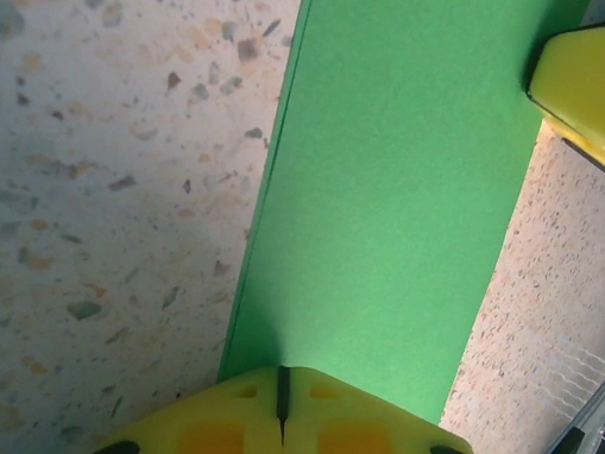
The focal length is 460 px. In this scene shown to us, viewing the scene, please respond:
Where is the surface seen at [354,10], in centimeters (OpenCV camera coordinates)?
(0.8, -3.4, 7.3)

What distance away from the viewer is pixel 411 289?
120 mm

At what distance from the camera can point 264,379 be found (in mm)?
83

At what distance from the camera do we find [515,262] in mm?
167

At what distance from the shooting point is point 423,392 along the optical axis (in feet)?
0.503

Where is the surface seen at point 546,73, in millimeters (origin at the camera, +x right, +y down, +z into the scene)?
(59, -37, 115)

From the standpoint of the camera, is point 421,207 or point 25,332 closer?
point 25,332

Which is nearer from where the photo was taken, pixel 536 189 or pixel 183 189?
pixel 183 189

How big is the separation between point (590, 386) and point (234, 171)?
46.4cm

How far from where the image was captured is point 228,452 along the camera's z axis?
0.071m

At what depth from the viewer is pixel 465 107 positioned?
4.17 inches

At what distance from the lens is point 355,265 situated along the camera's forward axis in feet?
0.325

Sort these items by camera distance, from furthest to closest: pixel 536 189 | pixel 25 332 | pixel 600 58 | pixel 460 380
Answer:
pixel 460 380 → pixel 536 189 → pixel 600 58 → pixel 25 332

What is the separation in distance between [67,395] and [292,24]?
2.39 inches

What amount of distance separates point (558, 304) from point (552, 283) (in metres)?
0.029

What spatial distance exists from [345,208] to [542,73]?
6.6cm

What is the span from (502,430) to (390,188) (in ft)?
0.709

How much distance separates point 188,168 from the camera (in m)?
0.062

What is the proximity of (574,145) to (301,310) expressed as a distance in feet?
0.352

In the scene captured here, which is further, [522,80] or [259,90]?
[522,80]

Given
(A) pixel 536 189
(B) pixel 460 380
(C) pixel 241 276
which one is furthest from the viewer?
(B) pixel 460 380

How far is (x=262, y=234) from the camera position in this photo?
77 mm

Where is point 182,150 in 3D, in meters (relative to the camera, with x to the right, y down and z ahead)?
(-0.016, -0.010, 0.061)
